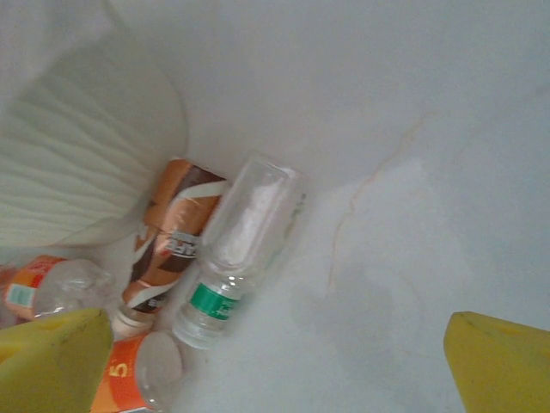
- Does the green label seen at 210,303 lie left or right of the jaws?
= left
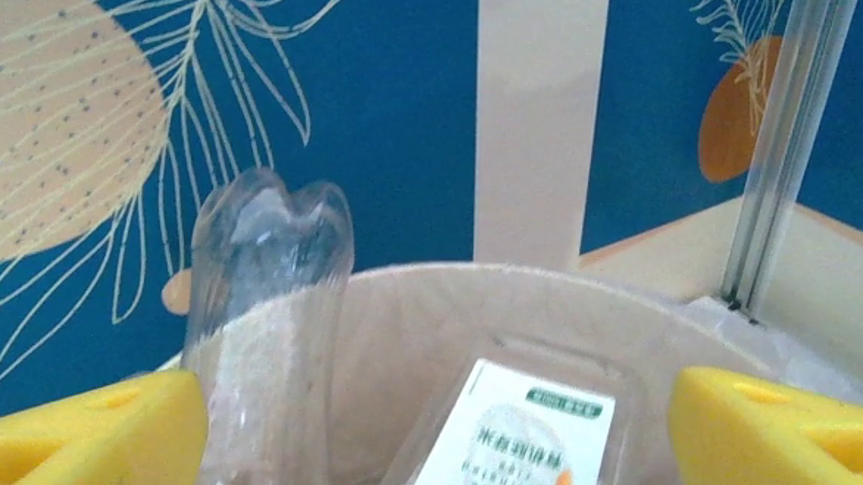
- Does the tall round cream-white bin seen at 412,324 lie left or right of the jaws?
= left
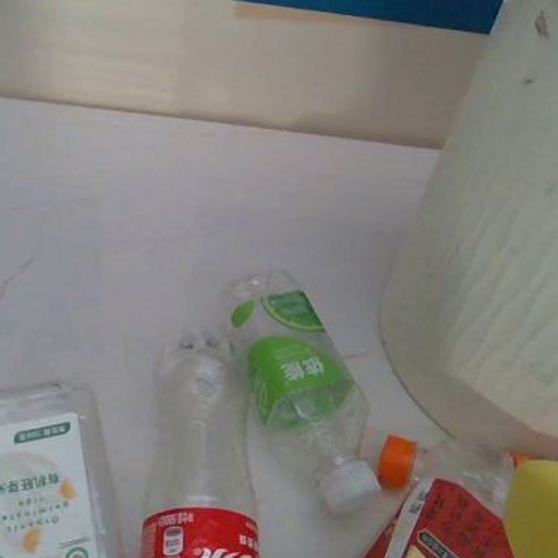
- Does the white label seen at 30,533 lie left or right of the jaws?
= left
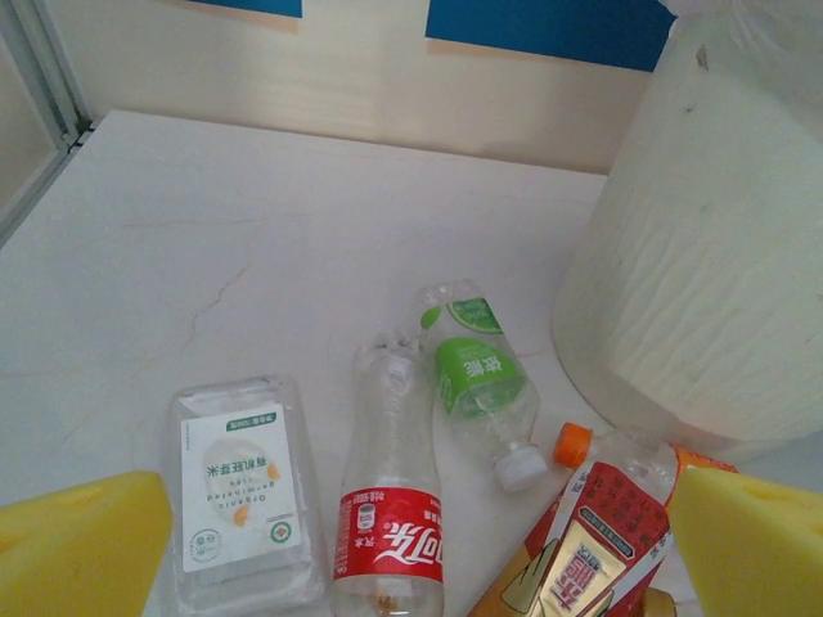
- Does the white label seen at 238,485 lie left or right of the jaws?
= left
